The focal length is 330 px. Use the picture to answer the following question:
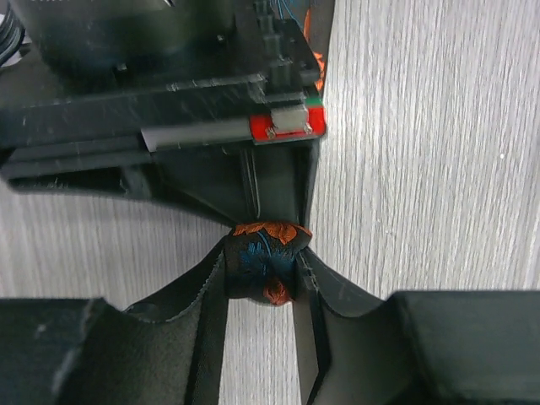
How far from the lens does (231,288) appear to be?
127 millimetres

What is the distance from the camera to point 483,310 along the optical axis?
0.033 meters

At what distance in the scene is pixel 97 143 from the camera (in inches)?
3.52

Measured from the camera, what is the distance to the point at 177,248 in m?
0.177

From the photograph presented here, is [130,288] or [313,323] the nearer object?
[313,323]

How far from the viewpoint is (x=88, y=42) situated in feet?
0.245

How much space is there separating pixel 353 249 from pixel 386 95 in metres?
0.083

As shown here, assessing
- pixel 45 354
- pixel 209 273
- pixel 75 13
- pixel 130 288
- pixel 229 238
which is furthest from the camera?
pixel 130 288

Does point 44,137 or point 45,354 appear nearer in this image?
point 45,354

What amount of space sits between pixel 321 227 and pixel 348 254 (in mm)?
22

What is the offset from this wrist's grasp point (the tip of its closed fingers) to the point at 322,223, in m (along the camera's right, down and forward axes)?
(0.031, -0.008, 0.030)

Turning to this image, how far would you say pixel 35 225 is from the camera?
0.551 ft

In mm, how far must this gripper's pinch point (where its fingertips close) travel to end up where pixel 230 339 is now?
76

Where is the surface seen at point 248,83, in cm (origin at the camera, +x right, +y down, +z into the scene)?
(-0.5, -2.8, 7.6)

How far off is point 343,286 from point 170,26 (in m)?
0.079

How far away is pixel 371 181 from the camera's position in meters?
0.177

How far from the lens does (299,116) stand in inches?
3.42

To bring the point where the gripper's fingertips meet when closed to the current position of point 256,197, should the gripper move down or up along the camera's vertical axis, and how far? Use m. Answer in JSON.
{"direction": "up", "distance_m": 0.021}

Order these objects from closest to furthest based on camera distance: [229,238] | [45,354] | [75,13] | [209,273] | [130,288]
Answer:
[45,354] → [75,13] → [209,273] → [229,238] → [130,288]

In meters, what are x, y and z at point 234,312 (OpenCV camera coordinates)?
(-0.020, 0.061, 0.188)

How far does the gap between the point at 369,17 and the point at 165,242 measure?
0.152m

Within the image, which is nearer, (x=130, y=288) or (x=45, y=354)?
(x=45, y=354)

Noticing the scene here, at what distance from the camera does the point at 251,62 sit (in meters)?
0.082

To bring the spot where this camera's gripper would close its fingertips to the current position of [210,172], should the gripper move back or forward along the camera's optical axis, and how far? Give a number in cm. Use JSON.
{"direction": "back", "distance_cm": 2.9}

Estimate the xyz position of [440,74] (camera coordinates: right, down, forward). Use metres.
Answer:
(0.087, -0.066, 0.167)

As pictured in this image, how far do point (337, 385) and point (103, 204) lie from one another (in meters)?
0.147

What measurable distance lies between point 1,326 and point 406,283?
0.195 m
